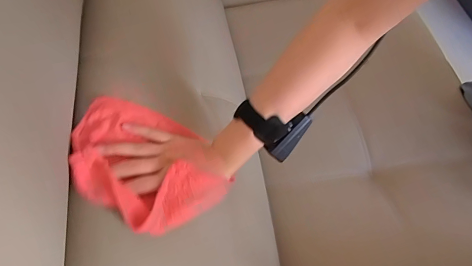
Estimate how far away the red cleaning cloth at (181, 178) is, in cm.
40.1
